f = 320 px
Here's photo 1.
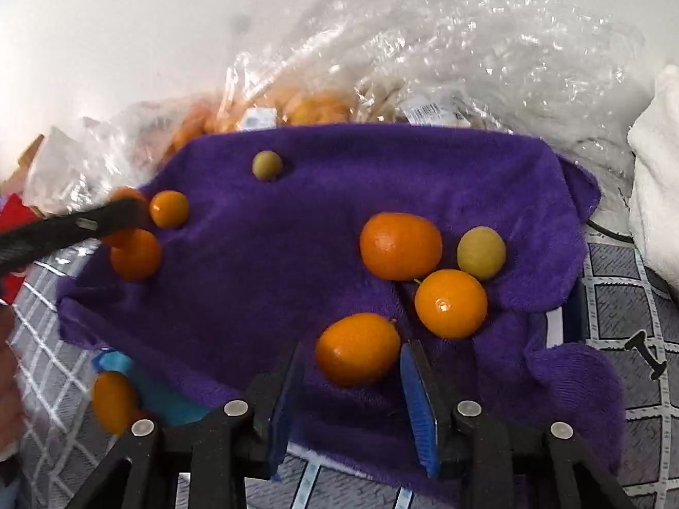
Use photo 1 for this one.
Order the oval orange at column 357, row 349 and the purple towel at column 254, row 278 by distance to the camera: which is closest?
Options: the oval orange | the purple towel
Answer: the oval orange
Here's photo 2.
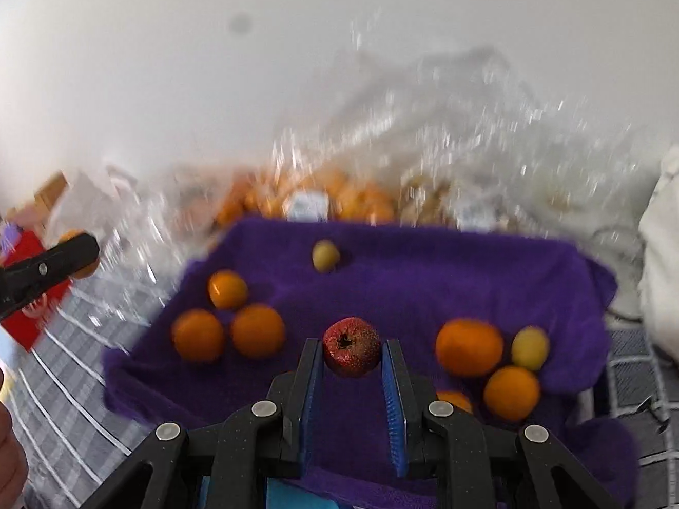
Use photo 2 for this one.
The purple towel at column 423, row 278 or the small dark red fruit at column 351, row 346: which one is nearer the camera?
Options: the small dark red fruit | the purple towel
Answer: the small dark red fruit
